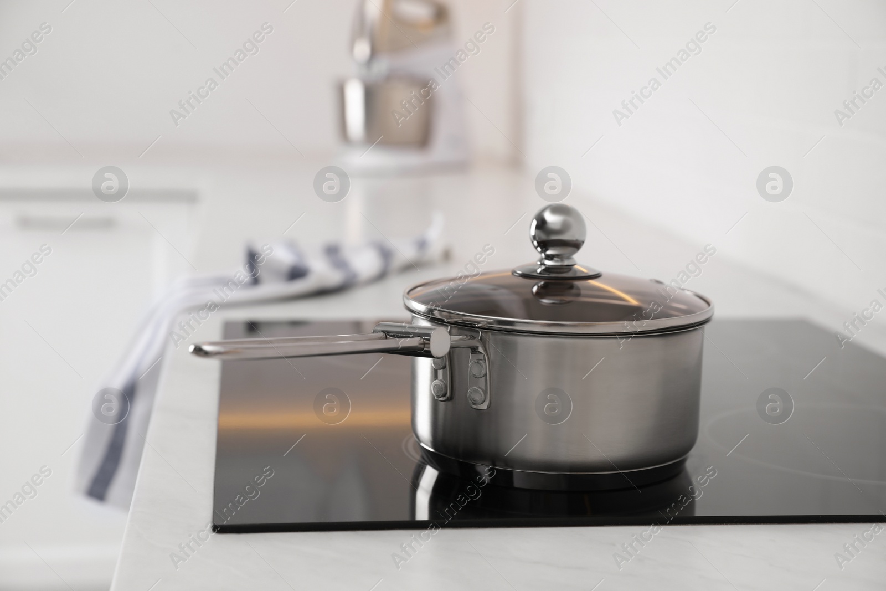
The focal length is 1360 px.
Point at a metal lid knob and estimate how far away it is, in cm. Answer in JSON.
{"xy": [557, 245], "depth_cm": 78.7}
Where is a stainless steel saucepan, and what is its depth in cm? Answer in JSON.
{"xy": [541, 363], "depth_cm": 72.1}
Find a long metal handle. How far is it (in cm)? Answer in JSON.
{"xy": [334, 344], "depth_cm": 71.0}
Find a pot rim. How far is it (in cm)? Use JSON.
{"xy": [560, 325], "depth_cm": 71.9}
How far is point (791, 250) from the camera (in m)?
1.340
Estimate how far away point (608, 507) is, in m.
0.723
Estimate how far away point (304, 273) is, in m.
1.262
